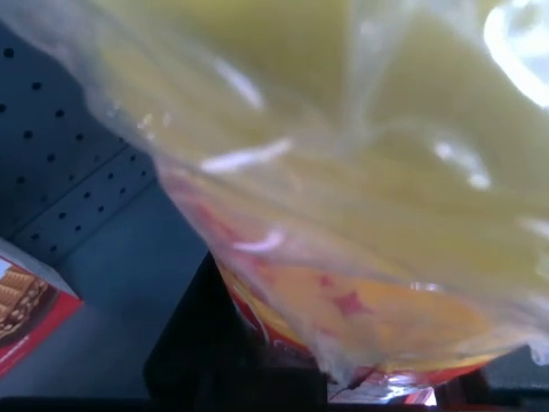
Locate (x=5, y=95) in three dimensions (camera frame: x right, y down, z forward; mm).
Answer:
(-163, -67, 240)

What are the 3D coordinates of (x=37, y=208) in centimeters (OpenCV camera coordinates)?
(-17.9, 0.2, 29.7)

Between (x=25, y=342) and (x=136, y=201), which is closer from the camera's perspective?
(x=25, y=342)

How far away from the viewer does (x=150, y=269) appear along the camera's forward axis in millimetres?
326

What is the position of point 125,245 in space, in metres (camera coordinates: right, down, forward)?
(-0.130, 0.035, 0.340)

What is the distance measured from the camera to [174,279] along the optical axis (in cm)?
31.9

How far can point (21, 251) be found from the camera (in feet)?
0.968

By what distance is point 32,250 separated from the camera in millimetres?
312

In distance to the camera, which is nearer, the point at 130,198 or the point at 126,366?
the point at 126,366

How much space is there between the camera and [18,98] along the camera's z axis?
247 mm

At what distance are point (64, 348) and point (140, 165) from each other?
0.161 meters

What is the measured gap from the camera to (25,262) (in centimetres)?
27.2

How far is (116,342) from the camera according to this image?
0.295 m

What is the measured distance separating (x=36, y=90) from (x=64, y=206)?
0.323ft

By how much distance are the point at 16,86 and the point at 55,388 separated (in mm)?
211

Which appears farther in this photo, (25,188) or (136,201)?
(136,201)

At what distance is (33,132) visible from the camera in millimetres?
265

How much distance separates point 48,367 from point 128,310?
0.219 ft

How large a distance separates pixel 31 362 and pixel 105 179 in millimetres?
151

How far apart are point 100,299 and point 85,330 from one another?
2.5cm

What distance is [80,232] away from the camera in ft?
1.111
